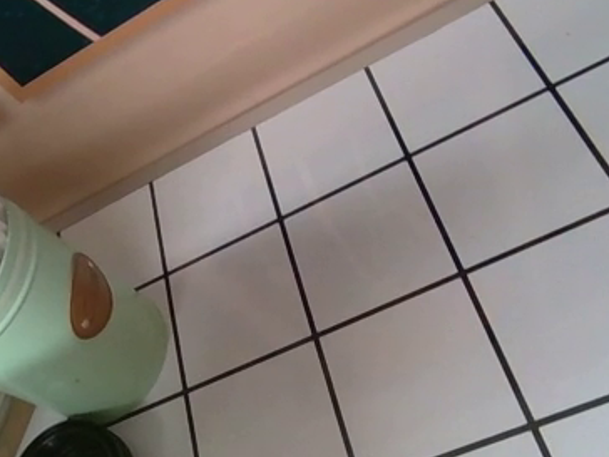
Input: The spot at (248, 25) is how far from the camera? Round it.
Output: 52 centimetres
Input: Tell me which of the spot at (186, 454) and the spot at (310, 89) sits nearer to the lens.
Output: The spot at (186, 454)
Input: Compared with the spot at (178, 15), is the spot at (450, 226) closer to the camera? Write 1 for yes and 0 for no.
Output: 1
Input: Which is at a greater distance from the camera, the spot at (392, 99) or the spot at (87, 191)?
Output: The spot at (87, 191)
